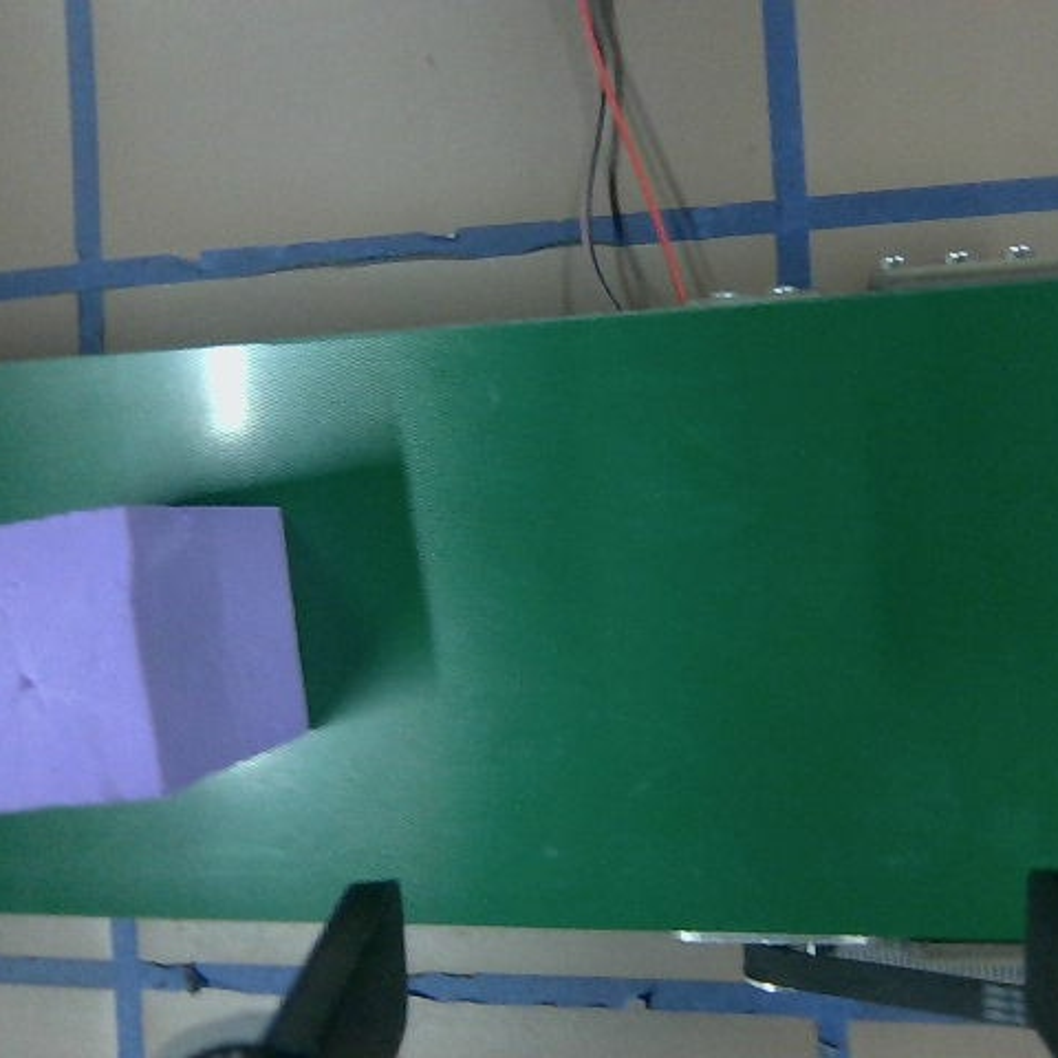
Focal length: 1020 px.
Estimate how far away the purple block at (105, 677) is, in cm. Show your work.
Real size ≈ 6.2 cm
Opposite edges: (88, 512), (119, 802)
Apparent size = √((119 − 88)² + (802 − 512)²) = 292 px
Depth = focal length × real size / apparent size = 1020 × 6.2 / 292 = 21.7 cm
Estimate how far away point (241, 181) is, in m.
0.340
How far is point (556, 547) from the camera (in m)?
0.251
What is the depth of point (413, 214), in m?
0.330
